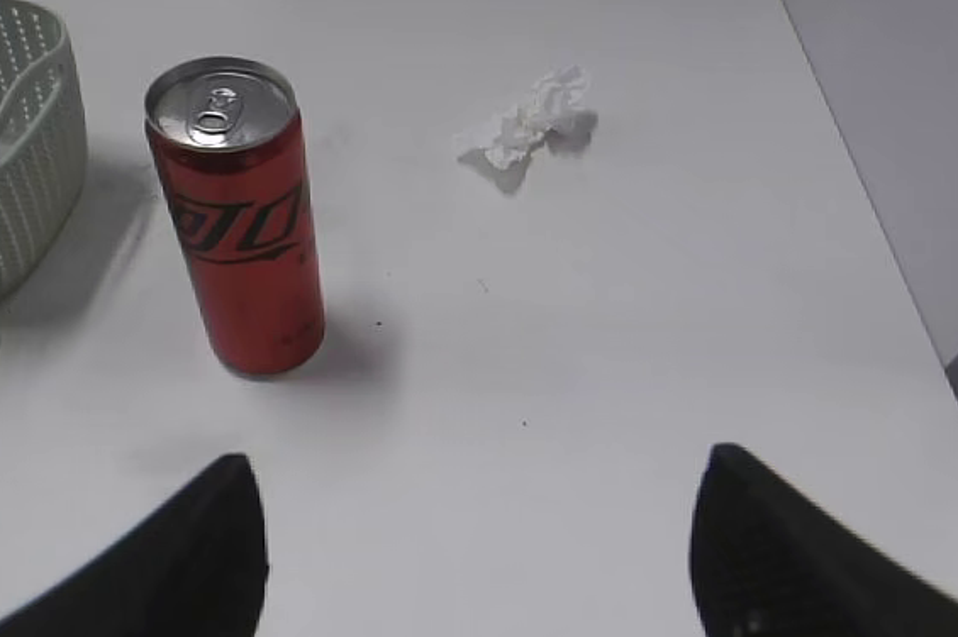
Operator: Give the fingertip-relative position of the can at pixel 224,117, gripper frame. Answer in millimeters. Roughly is fine. Leave out the unit. Count right and up and forward as positive.
Robot: -88, 24, 205
Operator: What is the full left/right, up/down, forward/back move of the jaws toward the basket at pixel 17,131? Answer in millimeters. Roughly is fine. Leave out the unit. Use signs: + is right and up and forward.
Robot: -210, 3, 300
